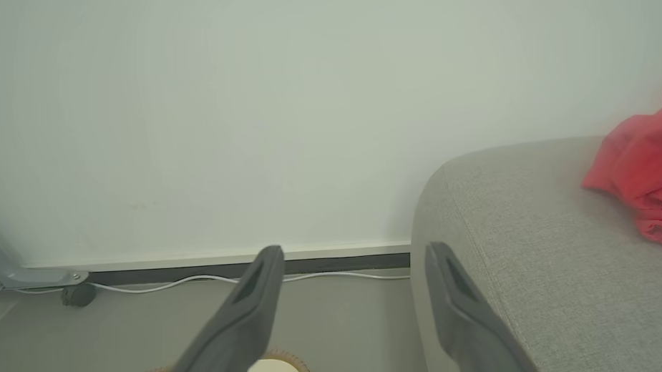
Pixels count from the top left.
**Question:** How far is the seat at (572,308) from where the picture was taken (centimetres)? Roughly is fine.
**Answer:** 23 centimetres

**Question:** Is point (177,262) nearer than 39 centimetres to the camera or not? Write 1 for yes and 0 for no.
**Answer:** 0

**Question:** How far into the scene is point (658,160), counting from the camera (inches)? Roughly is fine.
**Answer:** 10 inches

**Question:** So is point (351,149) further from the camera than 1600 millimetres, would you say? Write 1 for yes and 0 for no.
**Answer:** 0

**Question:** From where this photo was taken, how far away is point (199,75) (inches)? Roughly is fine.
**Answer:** 24 inches

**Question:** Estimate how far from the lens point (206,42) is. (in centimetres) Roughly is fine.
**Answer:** 59 centimetres

